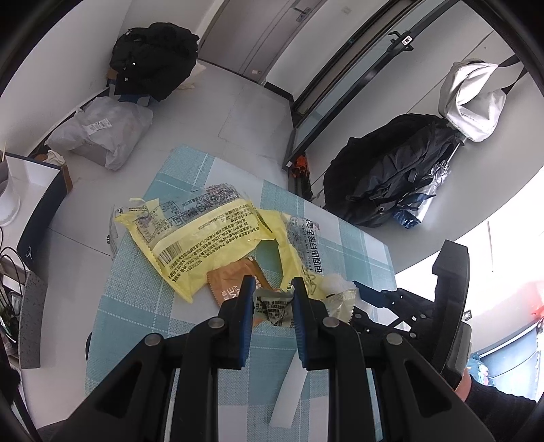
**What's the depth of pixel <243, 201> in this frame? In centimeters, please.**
20.9 cm

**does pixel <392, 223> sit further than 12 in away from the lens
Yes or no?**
yes

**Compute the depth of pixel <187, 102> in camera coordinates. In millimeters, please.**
1039 mm

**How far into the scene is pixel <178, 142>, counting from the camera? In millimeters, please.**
838 mm

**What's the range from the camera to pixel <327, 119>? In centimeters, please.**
84.8 cm

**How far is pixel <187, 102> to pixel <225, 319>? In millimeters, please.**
1367 mm

